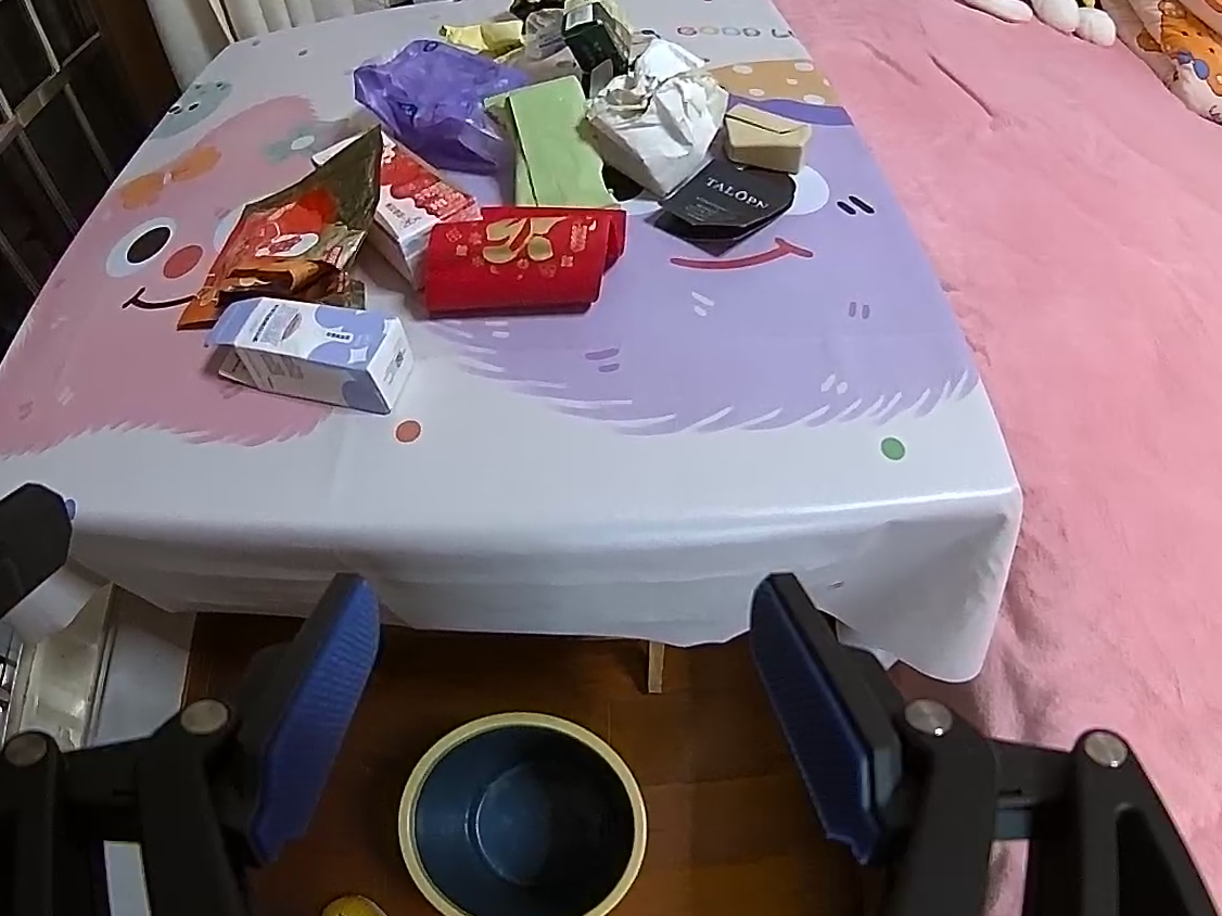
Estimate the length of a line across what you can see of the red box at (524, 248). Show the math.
True size ~ 5.4 cm
Edge pixels: (523, 207), (527, 311)
Size in the image = sqrt((527 - 523)**2 + (311 - 207)**2) = 104 px
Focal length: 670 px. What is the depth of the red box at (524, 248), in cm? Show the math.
Depth = focal length * true size / size in the image = 670 * 5.4 / 104 = 34.8 cm
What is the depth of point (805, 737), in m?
0.09
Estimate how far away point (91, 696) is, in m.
0.63
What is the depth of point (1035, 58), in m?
0.84
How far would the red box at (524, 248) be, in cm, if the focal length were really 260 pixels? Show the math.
Depth = focal length * true size / size in the image = 260 * 5.4 / 104 = 13.5 cm
